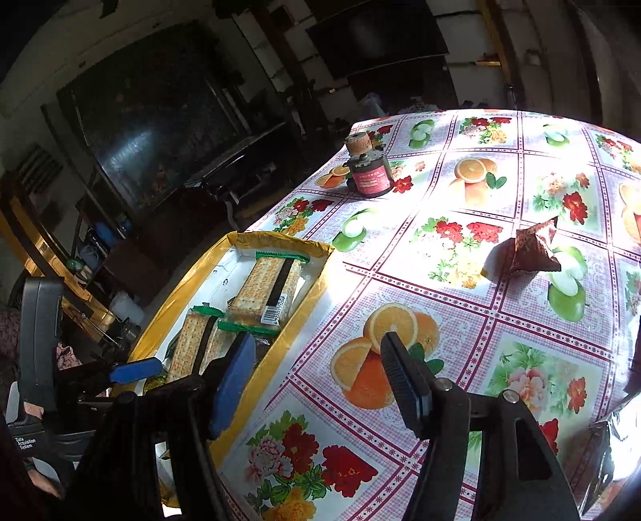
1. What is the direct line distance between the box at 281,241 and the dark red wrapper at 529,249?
25.5 cm
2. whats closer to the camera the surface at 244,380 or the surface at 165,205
the surface at 244,380
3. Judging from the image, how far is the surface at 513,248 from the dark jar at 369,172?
20.6 cm
